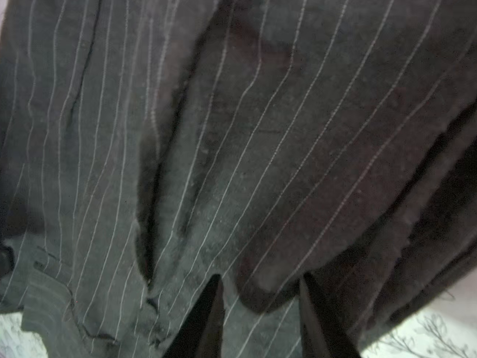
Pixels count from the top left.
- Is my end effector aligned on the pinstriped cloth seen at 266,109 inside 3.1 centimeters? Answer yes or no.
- No
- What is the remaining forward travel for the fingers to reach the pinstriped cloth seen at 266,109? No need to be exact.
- About 3 centimeters, forward only.
